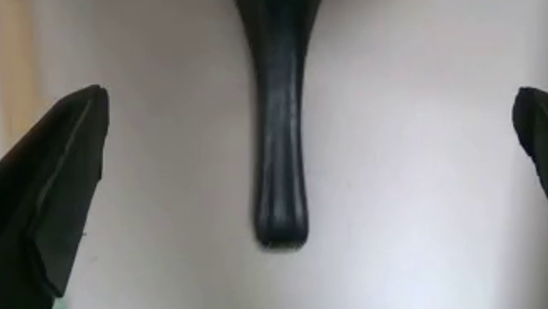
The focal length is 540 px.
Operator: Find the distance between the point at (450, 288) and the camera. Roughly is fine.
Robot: 10 in
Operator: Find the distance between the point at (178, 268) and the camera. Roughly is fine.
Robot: 10 in
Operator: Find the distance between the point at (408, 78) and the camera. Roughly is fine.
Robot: 9 in
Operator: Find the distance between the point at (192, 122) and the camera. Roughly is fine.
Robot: 9 in
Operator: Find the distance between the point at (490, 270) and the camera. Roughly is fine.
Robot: 10 in
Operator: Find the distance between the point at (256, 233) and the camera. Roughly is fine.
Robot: 9 in
